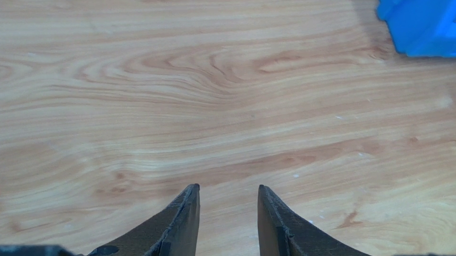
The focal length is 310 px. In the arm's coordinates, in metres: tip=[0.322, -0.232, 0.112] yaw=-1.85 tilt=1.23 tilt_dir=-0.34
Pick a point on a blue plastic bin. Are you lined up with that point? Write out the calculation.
Blue plastic bin: pixel (451, 19)
Going straight down, the gripper lands at: (204, 222)
Gap right in the picture: about 0.197 m
Gap up in the picture: about 0.169 m
Picture right, in the arm's axes = (cos(yaw), sin(yaw)) = (cos(-1.85), sin(-1.85)) = (-0.276, -0.961)
Picture up, in the arm's axes = (-sin(yaw), cos(yaw)) = (0.961, -0.276)
Move = gap right * picture right + gap up * picture up = 0.197 * (-0.276, -0.961) + 0.169 * (0.961, -0.276) = (0.108, -0.236) m
Goal = tip + move = (0.322, -0.232) + (0.108, -0.236) = (0.430, -0.468) m
Length of the move = sqrt(0.108^2 + (-0.236)^2) = 0.260 m
Lined up (within 0.02 m)? 0.260 >= 0.02, so no
